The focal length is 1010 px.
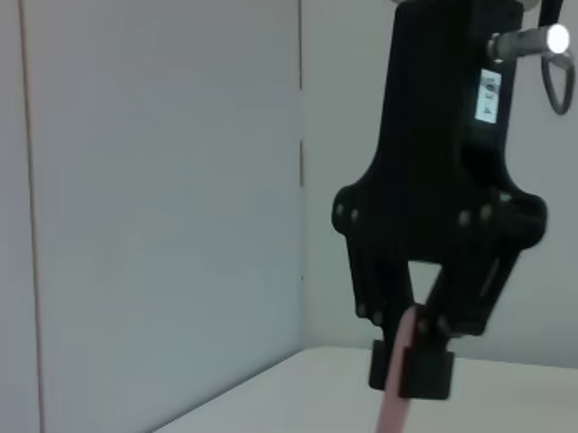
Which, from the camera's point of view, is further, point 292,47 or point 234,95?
point 292,47

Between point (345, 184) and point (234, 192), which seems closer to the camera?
point (234, 192)

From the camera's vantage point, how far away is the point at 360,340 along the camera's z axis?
3.215ft

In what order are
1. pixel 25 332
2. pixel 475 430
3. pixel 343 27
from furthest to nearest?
1. pixel 343 27
2. pixel 475 430
3. pixel 25 332

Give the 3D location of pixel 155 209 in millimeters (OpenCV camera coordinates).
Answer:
(-98, -5, 745)

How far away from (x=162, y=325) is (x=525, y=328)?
1.155ft

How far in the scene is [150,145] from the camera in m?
0.74

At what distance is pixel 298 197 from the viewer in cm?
96.7

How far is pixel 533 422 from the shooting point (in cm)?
75.2

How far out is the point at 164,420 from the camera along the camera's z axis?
2.517ft

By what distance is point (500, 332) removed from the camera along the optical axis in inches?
36.72

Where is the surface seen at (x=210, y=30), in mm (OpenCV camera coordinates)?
(-62, -146, 805)

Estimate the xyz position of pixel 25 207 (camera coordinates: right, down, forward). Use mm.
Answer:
(-160, -5, 618)

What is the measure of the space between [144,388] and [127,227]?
4.82 inches

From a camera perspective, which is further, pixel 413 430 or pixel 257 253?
pixel 257 253

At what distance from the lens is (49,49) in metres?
0.63

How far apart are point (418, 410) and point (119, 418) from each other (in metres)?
0.23

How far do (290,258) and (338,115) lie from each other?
142 millimetres

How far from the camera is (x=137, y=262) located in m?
0.73

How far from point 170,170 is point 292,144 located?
21.2 cm

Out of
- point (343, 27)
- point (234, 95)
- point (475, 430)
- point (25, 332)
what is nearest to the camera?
point (25, 332)

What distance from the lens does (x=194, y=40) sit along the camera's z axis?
785 millimetres

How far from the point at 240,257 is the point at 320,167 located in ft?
0.48
